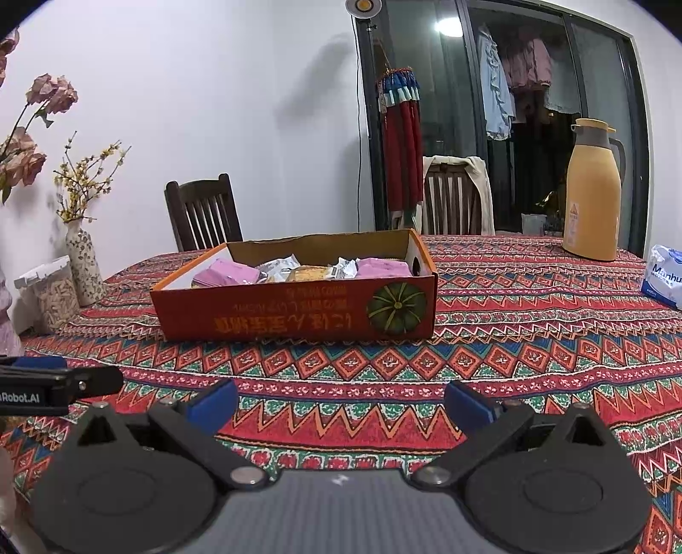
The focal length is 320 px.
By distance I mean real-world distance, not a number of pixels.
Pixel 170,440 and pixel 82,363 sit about 383 millimeters from each other.
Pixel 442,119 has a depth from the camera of 1764 millimeters.
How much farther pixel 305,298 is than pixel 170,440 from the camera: 240 millimeters.
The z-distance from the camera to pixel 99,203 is 630 millimeters.
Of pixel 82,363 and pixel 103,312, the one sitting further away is pixel 103,312.
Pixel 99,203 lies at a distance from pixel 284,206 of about 1441 millimeters.
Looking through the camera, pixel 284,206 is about 1991 millimeters away.
